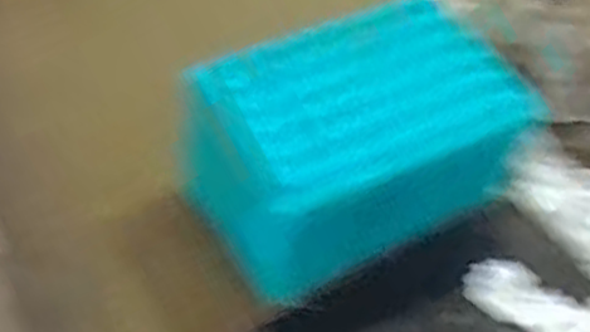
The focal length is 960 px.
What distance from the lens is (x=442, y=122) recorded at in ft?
1.38

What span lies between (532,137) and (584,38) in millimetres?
62

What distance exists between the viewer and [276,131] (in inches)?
16.29

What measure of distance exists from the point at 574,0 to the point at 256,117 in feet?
0.60

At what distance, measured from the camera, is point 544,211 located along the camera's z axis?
45.9 centimetres

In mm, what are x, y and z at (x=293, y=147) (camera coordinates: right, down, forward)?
(0, -7, 408)

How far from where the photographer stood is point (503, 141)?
0.43 m

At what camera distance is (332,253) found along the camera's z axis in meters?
0.42

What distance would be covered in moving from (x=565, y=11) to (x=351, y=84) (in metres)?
0.14

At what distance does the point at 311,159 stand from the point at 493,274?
95 millimetres

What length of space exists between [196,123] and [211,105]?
1.0 centimetres

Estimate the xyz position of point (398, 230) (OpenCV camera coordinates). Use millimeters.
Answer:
(47, 29, 438)

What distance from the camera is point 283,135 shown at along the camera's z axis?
0.41m

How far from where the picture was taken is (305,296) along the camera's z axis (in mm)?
425

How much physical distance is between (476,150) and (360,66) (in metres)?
0.06

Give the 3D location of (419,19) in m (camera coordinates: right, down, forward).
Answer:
(0.058, -0.068, 0.454)

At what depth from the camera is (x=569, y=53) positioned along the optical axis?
49.3 centimetres

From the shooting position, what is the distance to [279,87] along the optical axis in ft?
1.40
